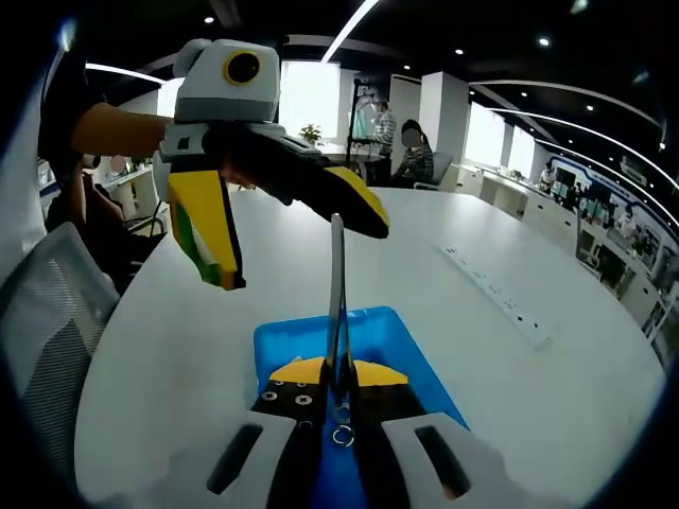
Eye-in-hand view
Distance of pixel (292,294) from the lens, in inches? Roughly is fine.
Estimated at 11 inches.
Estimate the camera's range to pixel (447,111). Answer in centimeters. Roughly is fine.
Looks like 312 centimeters.
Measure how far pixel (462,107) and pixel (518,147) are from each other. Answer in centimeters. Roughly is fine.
Close to 247 centimeters.
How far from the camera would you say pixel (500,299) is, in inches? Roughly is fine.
About 11 inches from the camera.
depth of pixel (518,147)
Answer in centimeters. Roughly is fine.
The camera is 394 centimeters from pixel (518,147).
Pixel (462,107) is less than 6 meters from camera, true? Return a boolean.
True
